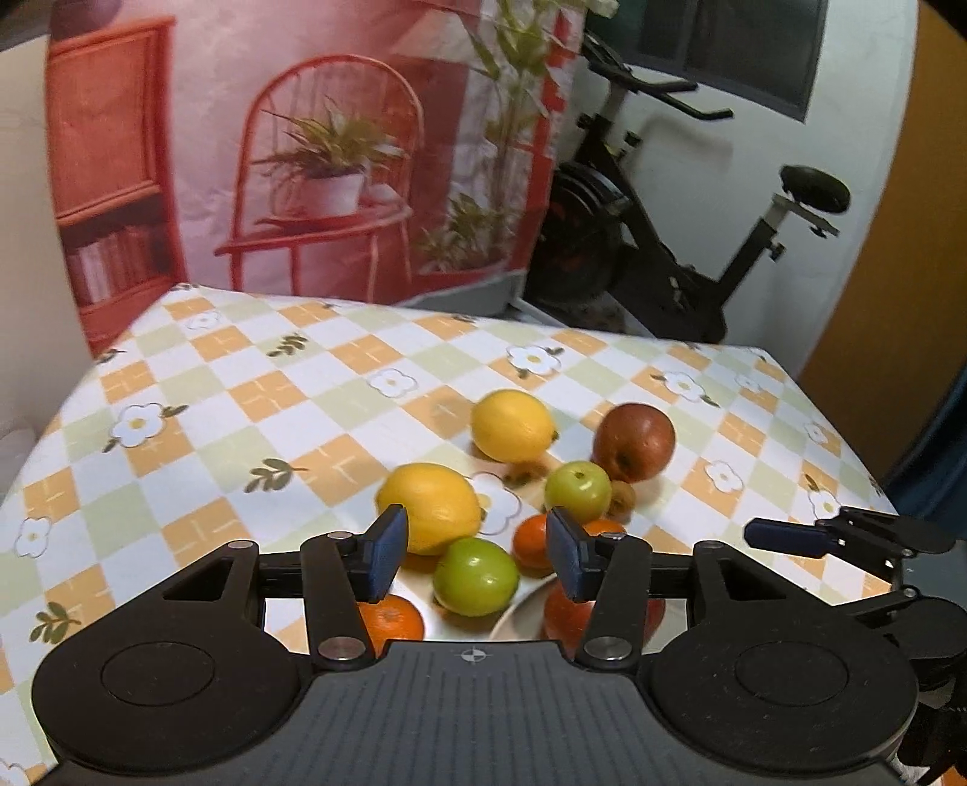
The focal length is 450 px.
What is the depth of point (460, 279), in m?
1.231
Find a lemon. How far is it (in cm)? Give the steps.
Position in the image: (438, 497)
Edge pixels: (401, 466), (455, 540)
Size in pixels = √((455 − 401)² + (540 − 466)²) = 92 px
Physical size ≈ 5.5 cm
Depth = focal length × physical size ÷ size in pixels = 450 × 5.5 ÷ 92 = 26.9 cm
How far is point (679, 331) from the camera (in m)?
1.244
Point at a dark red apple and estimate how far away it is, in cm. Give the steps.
Position in the image: (636, 435)
Edge pixels: (625, 482), (643, 404)
Size in pixels = √((643 − 625)² + (482 − 404)²) = 80 px
Physical size ≈ 6.2 cm
Depth = focal length × physical size ÷ size in pixels = 450 × 6.2 ÷ 80 = 34.9 cm
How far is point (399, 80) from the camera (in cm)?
73.3
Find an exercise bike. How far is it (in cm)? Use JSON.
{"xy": [582, 257], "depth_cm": 137.8}
